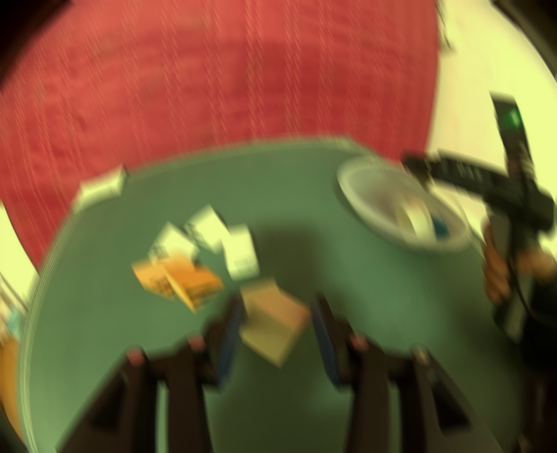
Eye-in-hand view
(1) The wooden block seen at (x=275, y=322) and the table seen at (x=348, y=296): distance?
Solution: 11.5 centimeters
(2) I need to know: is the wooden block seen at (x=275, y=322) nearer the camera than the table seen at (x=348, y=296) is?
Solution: Yes
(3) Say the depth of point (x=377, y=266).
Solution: 22.4 centimeters
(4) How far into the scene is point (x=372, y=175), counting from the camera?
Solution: 34.8 centimeters
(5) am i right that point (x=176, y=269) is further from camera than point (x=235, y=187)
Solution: No
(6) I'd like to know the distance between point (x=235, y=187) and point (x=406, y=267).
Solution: 28.0 centimeters
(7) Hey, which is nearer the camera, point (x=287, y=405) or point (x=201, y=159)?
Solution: Point (x=287, y=405)
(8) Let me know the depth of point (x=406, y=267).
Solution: 22.3 centimeters
